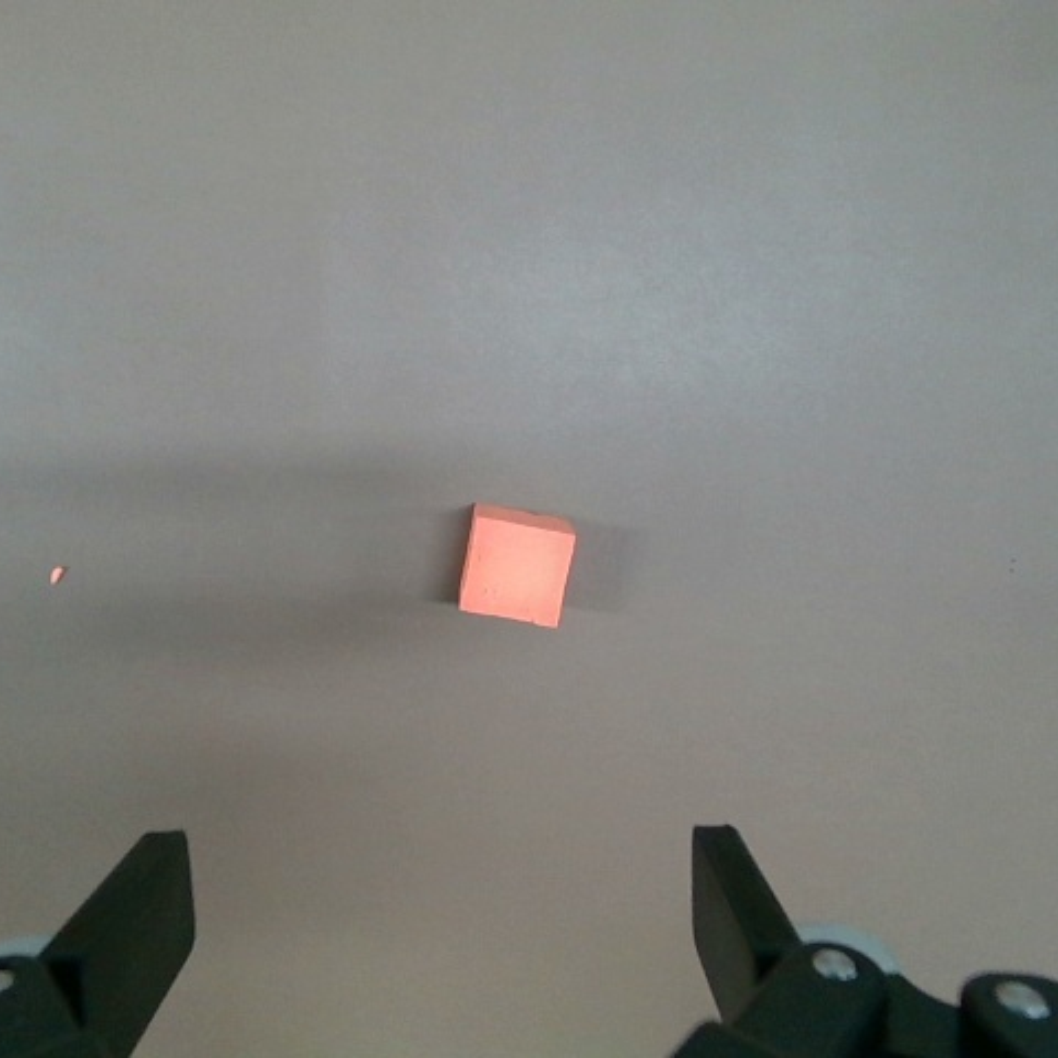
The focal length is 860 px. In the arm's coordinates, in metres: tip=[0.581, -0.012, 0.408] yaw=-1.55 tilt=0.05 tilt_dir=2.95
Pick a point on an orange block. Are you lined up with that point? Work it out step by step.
Orange block: at (519, 565)
Spot straight below the gripper: (482, 533)
Error right in the picture ≈ 0.023 m
Error up in the picture ≈ -0.020 m
Picture right, in the arm's axes = (cos(yaw), sin(yaw)) = (cos(-1.55), sin(-1.55)) = (0.021, -1.000)
Picture up, in the arm's axes = (-sin(yaw), cos(yaw)) = (1.000, 0.021)
Move = error right * picture right + error up * picture up = 0.023 * (0.021, -1.000) + (-0.020) * (1.000, 0.021) = (-0.020, -0.023) m
Goal = tip + move = (0.581, -0.012) + (-0.020, -0.023) = (0.561, -0.035) m
Length of the move = sqrt((-0.020)^2 + (-0.023)^2) = 0.030 m
Lined up (within 0.02 m)? 0.030 >= 0.02, so no
